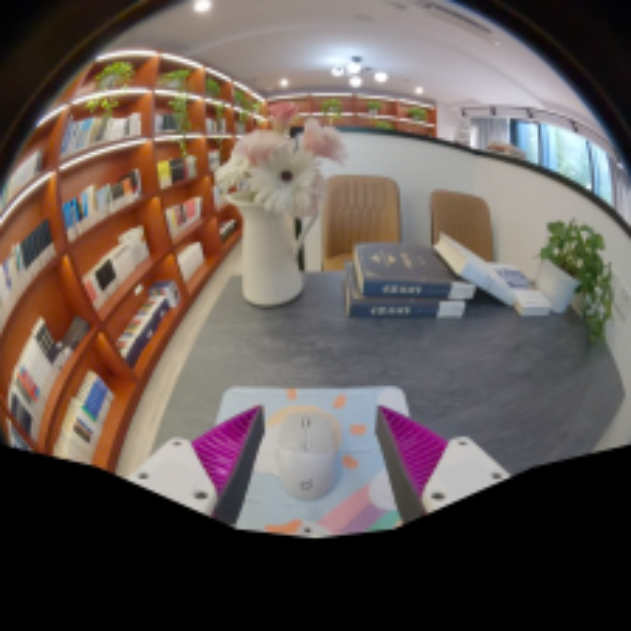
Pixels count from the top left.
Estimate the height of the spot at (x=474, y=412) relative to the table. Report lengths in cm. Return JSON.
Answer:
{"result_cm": 0.0}
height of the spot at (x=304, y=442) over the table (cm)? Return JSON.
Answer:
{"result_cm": 4.4}
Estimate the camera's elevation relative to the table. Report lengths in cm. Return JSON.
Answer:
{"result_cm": 28.8}
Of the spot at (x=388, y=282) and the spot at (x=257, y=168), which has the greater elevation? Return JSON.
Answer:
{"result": "spot at (x=257, y=168)"}
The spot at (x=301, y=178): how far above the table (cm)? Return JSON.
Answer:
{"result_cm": 24.2}
